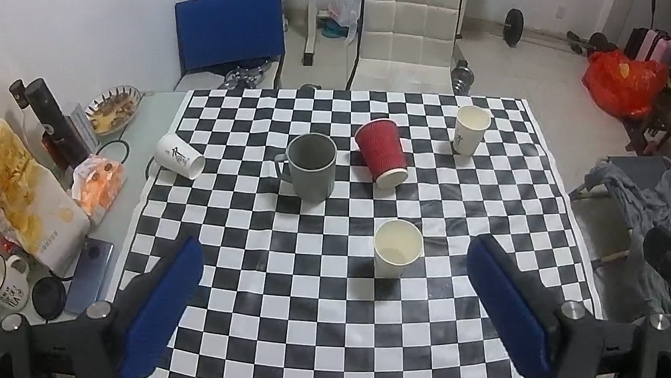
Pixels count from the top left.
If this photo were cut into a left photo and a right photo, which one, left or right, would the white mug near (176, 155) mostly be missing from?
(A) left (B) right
B
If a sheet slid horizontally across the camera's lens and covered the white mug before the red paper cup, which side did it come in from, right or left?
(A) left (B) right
A
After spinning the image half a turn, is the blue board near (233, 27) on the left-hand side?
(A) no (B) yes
A
